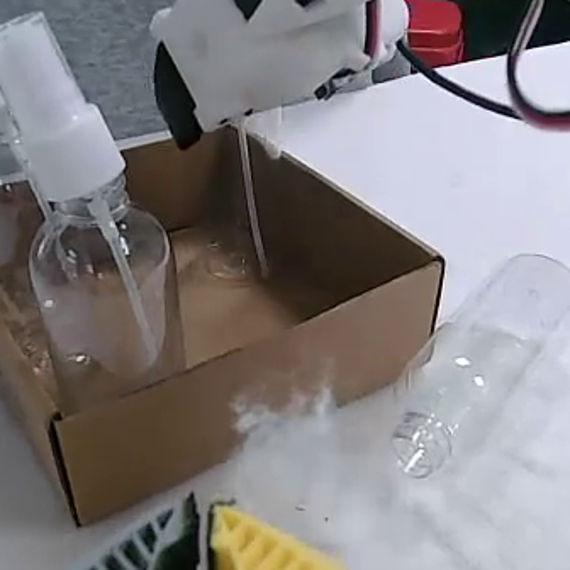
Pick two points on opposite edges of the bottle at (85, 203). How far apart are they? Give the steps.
Actual span ~ 10.7 cm
Endpoints: (39, 14), (132, 390)
Span in pixels = sqrt((132 - 39)**2 + (390 - 14)**2) = 387 px
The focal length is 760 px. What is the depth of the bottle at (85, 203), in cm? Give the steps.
Depth = focal length * actual span / span in pixels = 760 * 10.7 / 387 = 21.0 cm
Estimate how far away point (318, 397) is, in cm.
28.1
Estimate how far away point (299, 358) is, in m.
0.26
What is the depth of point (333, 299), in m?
0.34
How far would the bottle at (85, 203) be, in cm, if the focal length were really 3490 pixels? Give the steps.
Depth = focal length * actual span / span in pixels = 3490 * 10.7 / 387 = 96.5 cm
